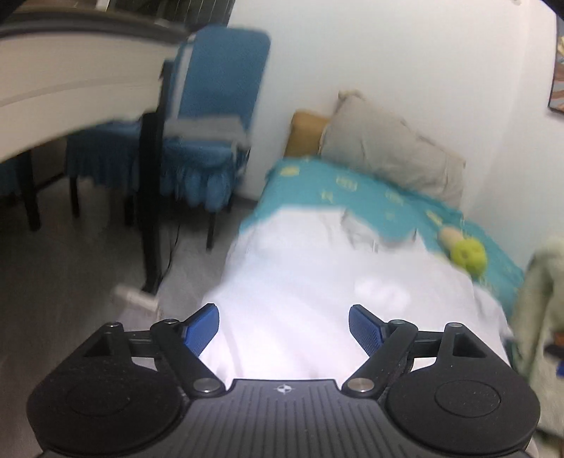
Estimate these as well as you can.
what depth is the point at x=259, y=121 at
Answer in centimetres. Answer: 117.8 centimetres
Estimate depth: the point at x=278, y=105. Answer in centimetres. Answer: 112.8 centimetres
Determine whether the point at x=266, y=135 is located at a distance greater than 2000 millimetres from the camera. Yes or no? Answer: no
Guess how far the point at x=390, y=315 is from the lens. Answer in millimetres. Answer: 353 millimetres
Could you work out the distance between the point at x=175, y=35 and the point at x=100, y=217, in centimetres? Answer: 99.4 centimetres
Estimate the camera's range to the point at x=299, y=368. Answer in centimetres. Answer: 26.6 centimetres
